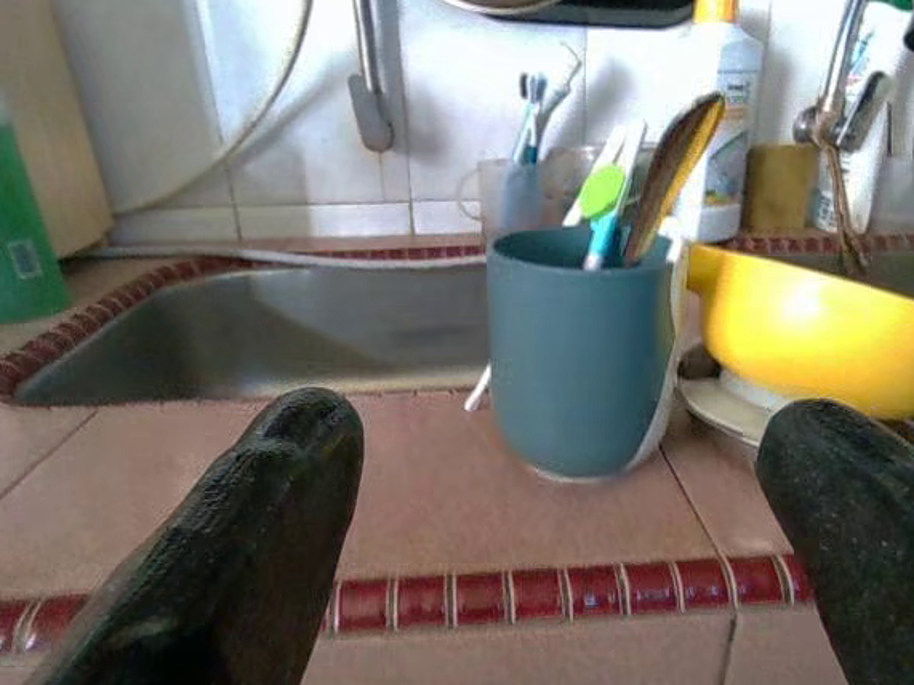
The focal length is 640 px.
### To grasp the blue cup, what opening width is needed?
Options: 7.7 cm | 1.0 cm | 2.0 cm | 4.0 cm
7.7 cm

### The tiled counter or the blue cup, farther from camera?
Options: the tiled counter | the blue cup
the tiled counter

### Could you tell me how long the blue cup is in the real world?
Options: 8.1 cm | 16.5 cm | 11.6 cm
11.6 cm

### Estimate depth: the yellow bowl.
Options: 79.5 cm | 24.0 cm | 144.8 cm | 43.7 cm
24.0 cm

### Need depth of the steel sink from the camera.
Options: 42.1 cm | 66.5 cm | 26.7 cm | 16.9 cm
66.5 cm

